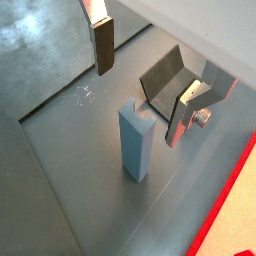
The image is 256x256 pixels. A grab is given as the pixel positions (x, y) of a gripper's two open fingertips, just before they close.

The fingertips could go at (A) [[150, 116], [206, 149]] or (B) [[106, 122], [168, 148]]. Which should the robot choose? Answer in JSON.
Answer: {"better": "B", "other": "misses"}

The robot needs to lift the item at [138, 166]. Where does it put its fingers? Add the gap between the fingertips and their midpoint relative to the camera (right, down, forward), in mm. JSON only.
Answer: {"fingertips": [[111, 119], [163, 153]], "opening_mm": 75, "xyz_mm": [14, 6, 198]}

